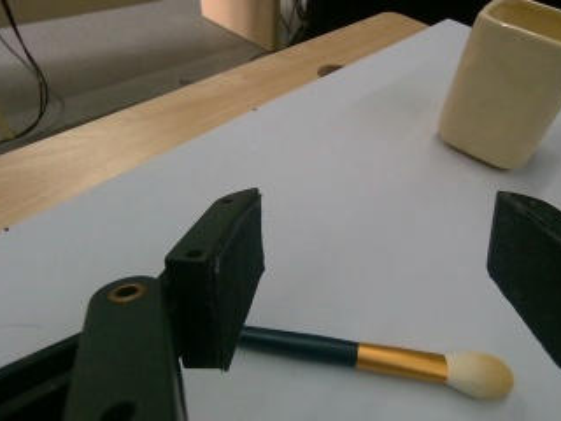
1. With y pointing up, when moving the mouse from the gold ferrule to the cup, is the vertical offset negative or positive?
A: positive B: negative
A
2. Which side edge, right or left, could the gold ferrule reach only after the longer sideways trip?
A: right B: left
B
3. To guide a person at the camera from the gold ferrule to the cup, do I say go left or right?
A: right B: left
A
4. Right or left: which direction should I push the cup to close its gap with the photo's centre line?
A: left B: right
A
